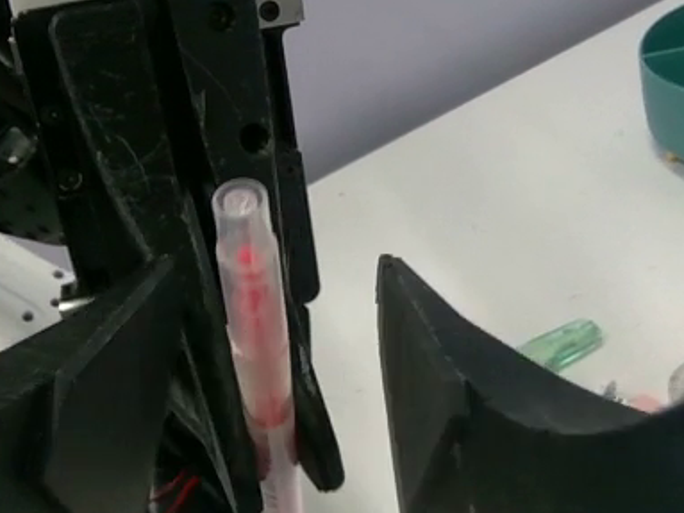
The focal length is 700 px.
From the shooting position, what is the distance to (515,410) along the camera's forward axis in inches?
2.91

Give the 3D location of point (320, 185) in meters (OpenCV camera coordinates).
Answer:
(-0.024, -0.079, 0.762)

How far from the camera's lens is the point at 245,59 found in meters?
0.174

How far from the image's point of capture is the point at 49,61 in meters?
0.173

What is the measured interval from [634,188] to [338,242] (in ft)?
0.886

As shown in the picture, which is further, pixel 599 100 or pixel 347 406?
pixel 599 100

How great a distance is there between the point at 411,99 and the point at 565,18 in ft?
0.678

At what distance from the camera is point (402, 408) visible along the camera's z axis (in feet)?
0.359

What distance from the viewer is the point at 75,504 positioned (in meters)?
0.086

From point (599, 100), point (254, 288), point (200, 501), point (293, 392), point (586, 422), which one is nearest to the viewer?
point (586, 422)

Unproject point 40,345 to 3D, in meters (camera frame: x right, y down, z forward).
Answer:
(-0.041, 0.012, 0.095)

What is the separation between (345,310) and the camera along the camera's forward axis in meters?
0.626

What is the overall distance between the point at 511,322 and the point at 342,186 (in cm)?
26.1

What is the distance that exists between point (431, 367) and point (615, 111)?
663 millimetres

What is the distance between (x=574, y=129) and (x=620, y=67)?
0.106 metres

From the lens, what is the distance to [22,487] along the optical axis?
0.070 m

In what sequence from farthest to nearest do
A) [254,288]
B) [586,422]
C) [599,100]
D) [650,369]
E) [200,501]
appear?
[599,100] > [200,501] > [650,369] > [254,288] > [586,422]

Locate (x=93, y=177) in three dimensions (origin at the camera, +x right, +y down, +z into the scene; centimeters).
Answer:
(-6.6, -2.1, 18.3)

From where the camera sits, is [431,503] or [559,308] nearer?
[431,503]

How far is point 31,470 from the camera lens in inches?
2.81

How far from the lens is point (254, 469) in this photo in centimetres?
15.1

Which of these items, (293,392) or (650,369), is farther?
(650,369)

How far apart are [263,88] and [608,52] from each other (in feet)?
2.211
